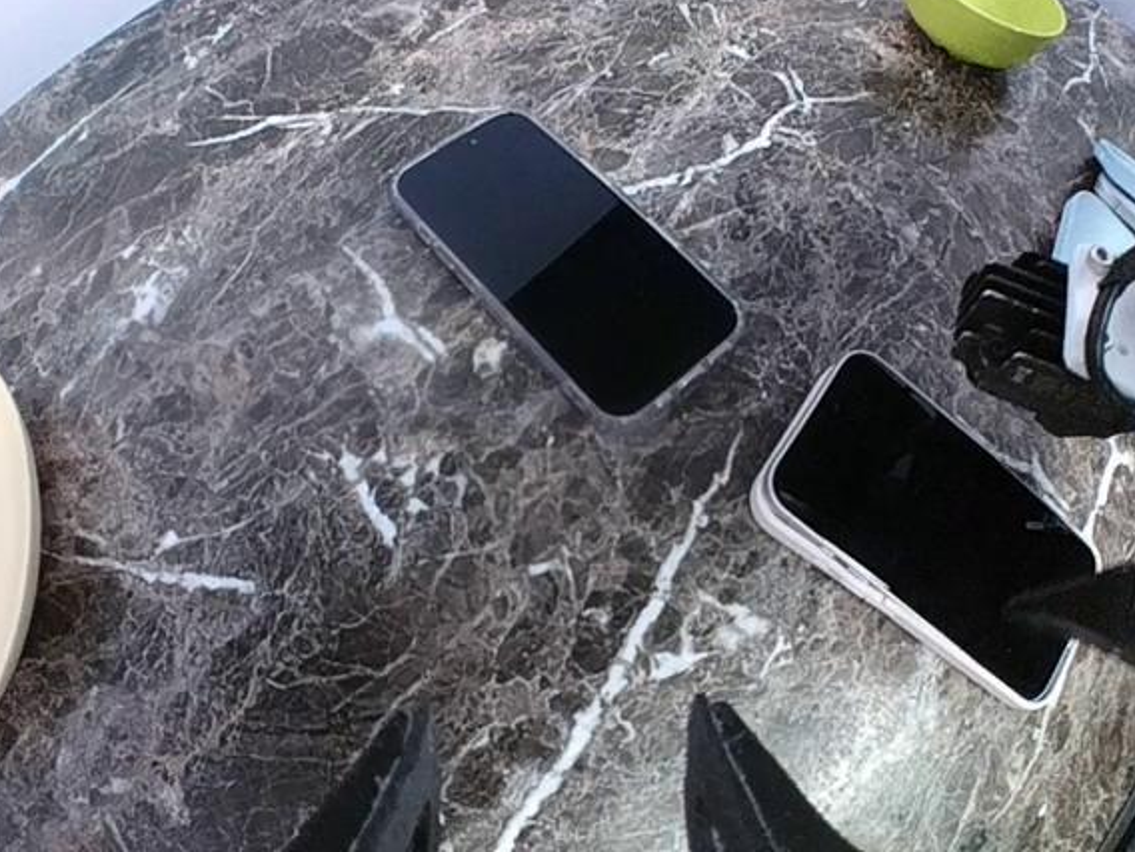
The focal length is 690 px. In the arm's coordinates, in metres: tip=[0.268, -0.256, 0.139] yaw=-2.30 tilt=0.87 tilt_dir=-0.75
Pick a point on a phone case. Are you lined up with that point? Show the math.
Phone case: pixel (654, 411)
Spot straight below the gripper: (551, 711)
Error right in the picture ≈ 0.039 m
Error up in the picture ≈ 0.105 m
Picture right, in the arm's axes = (cos(yaw), sin(yaw)) = (cos(-2.30), sin(-2.30)) = (-0.666, -0.746)
Picture up, in the arm's axes = (-sin(yaw), cos(yaw)) = (0.746, -0.666)
Move = error right * picture right + error up * picture up = 0.039 * (-0.666, -0.746) + 0.105 * (0.746, -0.666) = (0.052, -0.099) m
Goal = tip + move = (0.268, -0.256) + (0.052, -0.099) = (0.320, -0.355) m
Length of the move = sqrt(0.052^2 + (-0.099)^2) = 0.112 m
Lined up (within 0.02 m)? 0.112 >= 0.02, so no
